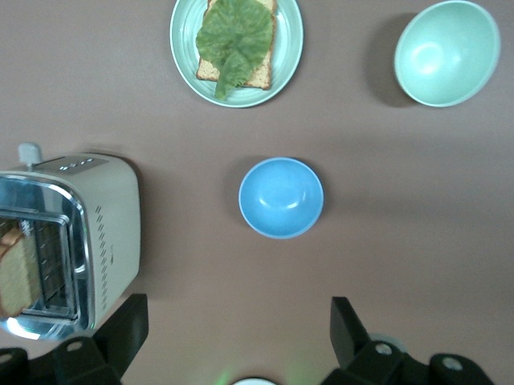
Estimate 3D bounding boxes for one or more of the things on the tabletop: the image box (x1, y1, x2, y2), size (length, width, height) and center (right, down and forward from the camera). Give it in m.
blue bowl: [239, 157, 324, 239], [0.137, 0.131, 0.039], [0.040, 0.008, 0.533] m

